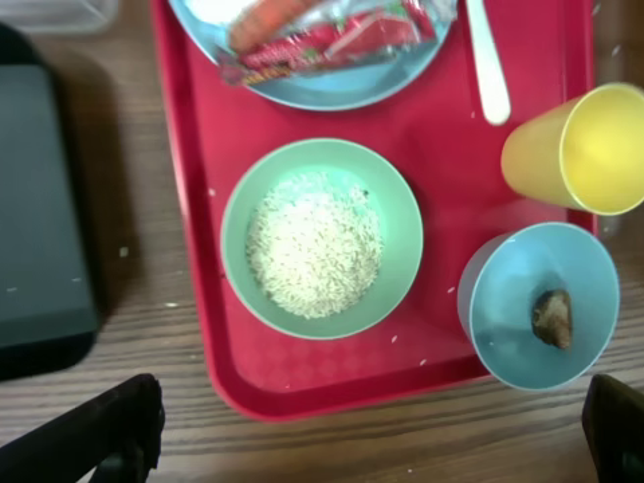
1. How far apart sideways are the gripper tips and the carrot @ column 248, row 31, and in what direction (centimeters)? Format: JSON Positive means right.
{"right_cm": -7.5}
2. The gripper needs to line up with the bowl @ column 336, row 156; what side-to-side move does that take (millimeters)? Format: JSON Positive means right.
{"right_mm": -25}
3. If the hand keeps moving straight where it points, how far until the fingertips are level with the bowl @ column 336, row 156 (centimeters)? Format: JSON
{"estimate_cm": 19.3}
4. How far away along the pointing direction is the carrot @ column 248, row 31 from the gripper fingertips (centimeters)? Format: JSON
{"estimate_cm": 21.2}
